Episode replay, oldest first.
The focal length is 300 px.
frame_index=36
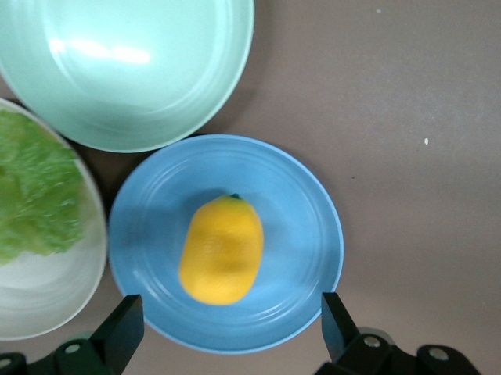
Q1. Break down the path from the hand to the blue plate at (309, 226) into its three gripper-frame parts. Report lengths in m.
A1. Right 0.060 m, up 0.017 m and forward 0.094 m

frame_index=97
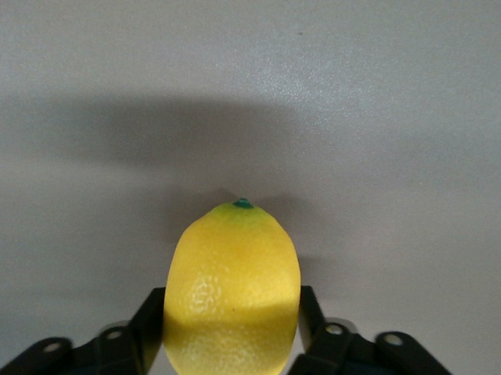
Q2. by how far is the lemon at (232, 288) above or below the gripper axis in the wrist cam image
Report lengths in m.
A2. Up 0.025 m

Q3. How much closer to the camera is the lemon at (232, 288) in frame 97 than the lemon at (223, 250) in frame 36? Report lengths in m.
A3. 0.098 m

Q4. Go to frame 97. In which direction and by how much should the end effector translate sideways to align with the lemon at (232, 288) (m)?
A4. Right 0.003 m

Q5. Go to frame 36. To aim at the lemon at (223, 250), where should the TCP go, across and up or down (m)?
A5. Left 0.009 m and up 0.009 m

